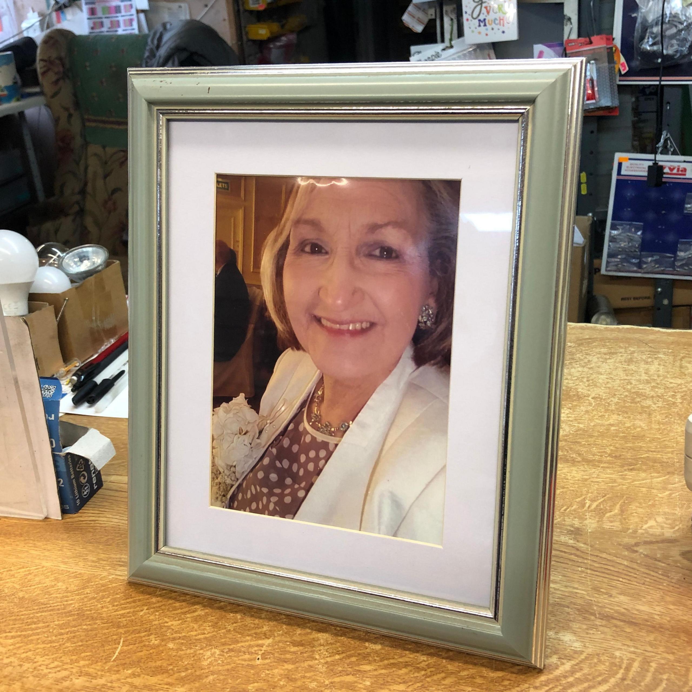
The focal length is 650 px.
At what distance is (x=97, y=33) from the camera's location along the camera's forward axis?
6.93ft

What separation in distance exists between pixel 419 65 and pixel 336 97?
53 millimetres

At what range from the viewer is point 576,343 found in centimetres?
87

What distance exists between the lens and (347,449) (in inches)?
17.4

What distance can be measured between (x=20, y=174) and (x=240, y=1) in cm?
95

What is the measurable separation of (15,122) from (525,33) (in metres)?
1.69

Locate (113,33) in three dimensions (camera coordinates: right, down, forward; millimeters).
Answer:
(-743, -997, 2086)

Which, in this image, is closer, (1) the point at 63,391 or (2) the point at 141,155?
(2) the point at 141,155

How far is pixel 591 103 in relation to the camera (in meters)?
1.82

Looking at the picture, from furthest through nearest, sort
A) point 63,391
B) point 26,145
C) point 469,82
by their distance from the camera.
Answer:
point 26,145 > point 63,391 > point 469,82

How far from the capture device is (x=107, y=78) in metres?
1.99

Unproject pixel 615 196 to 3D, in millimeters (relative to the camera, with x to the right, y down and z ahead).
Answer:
(779, -431, 1891)

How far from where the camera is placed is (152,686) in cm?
42

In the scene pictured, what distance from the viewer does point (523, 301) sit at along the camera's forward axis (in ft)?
1.27

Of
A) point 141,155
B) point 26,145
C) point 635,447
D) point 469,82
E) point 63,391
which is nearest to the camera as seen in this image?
point 469,82

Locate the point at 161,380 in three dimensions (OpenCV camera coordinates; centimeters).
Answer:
(-13, 2, 47)

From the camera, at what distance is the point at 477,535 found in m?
0.42

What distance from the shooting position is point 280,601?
46 cm

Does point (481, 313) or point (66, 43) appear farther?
point (66, 43)

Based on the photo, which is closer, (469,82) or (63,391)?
(469,82)

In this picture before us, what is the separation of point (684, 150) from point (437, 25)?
0.77m

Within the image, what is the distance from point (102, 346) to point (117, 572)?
1.68ft

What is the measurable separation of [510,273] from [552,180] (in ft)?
0.19
